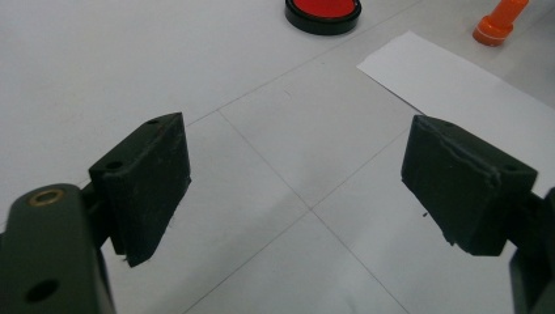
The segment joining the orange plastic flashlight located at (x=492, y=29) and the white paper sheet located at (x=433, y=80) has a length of 8.4 cm.
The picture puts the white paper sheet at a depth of 22.3 cm.
